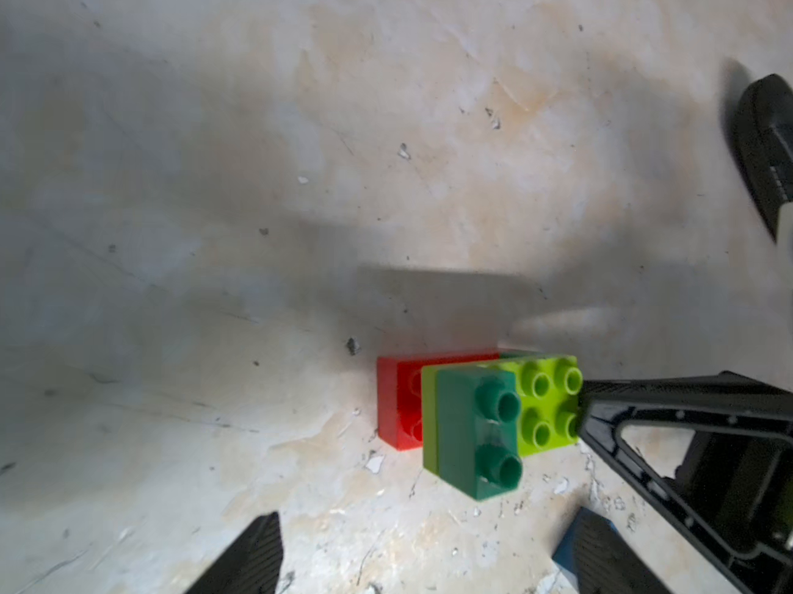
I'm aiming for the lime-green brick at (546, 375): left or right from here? Right
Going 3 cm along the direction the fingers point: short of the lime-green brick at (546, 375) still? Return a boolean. True
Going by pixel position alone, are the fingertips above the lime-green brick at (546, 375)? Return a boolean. False
